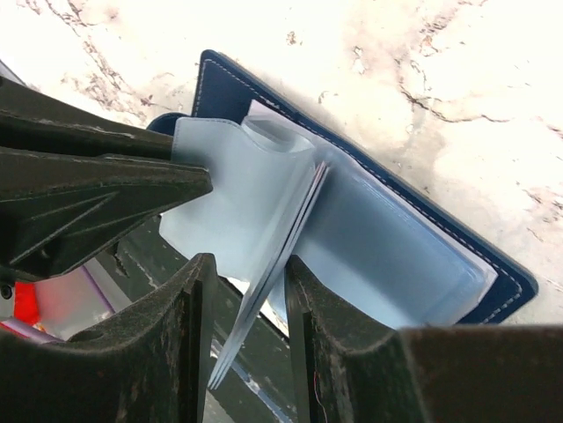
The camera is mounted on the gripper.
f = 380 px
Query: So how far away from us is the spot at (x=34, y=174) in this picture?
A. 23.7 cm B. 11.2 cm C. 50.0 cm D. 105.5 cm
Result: B. 11.2 cm
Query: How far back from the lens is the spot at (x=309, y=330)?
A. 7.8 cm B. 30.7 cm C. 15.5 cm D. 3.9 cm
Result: A. 7.8 cm
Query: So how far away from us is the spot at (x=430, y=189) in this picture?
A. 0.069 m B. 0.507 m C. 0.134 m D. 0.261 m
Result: C. 0.134 m
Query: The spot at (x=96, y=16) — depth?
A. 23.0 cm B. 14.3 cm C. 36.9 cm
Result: A. 23.0 cm
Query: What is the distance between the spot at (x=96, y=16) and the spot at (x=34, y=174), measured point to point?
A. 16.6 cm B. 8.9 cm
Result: A. 16.6 cm
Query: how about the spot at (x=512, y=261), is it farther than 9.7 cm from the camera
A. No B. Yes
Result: B. Yes
